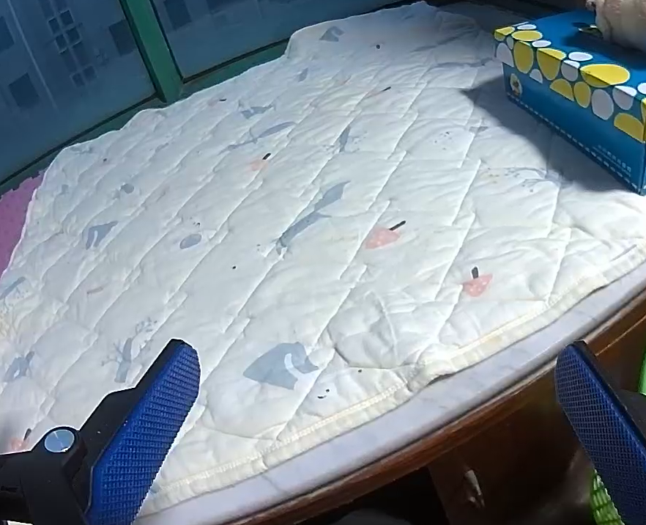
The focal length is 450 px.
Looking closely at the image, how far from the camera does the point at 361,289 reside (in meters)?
0.328

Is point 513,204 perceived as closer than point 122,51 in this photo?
Yes

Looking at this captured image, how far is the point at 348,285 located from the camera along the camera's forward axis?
1.097 feet

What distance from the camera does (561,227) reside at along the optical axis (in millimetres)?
305

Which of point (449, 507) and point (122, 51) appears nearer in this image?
point (449, 507)

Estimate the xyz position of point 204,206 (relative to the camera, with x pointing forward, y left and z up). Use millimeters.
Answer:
(476, 129, 59)

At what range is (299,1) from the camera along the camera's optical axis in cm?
77.6

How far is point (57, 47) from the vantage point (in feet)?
2.216

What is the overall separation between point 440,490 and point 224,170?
417mm

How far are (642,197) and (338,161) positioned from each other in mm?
296

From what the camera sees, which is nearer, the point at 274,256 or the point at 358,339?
the point at 358,339

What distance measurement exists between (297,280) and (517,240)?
17.1 cm

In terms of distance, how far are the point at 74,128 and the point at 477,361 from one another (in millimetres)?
863

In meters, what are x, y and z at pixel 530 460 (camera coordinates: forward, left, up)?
(0.415, -0.214, -0.218)

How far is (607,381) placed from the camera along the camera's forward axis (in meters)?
0.083

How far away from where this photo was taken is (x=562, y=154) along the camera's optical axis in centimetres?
36.0

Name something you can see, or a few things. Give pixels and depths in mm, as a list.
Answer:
- blue tissue box [630,97]: 250 mm

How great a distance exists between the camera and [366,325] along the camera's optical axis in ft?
0.987
